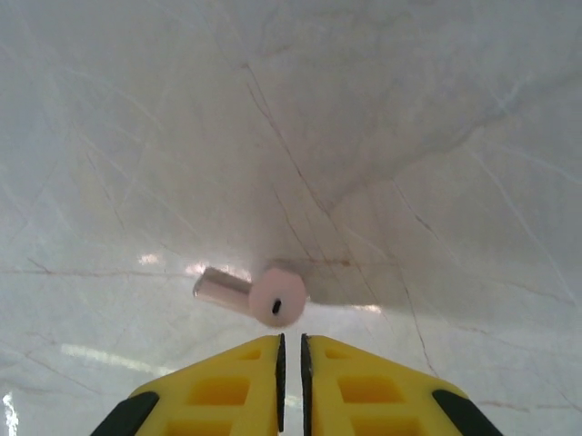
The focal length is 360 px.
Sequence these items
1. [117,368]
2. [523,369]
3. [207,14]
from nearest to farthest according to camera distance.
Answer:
[207,14], [523,369], [117,368]

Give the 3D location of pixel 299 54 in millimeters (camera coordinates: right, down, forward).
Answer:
(3, -39, 84)

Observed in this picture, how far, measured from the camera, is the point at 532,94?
8.0cm

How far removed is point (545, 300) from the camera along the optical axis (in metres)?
0.10

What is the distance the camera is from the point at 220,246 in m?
0.10

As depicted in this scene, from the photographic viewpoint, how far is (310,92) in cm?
8.7

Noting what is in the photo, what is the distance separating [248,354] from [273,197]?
0.04 metres

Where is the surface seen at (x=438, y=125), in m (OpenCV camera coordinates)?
(0.036, -0.022, 0.085)

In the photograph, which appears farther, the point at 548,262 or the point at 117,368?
the point at 117,368

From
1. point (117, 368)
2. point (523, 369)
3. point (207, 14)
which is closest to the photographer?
point (207, 14)

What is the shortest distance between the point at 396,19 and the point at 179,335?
109 millimetres

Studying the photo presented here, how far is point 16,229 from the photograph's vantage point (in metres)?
0.11

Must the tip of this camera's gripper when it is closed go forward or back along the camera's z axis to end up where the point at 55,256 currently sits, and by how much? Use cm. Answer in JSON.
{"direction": "forward", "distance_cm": 2.1}

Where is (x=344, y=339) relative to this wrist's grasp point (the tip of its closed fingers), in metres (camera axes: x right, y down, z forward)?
(0.016, 0.002, 0.017)

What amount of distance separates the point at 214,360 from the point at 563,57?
0.10 meters

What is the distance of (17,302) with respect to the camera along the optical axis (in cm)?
12.2

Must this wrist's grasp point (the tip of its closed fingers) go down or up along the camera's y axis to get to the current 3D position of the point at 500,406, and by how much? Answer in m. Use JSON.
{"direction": "down", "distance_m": 0.023}

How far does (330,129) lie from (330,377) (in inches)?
2.23

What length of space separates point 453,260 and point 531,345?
1.43 inches

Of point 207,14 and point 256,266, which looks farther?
point 256,266

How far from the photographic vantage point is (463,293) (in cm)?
9.9

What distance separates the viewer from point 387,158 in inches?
3.52

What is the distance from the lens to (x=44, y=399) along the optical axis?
137 millimetres

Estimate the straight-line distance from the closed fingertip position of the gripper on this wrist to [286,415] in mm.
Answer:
45

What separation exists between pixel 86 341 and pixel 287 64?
11.3 centimetres

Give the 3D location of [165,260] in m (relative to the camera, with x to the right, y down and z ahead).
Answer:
(-0.037, 0.012, 0.108)
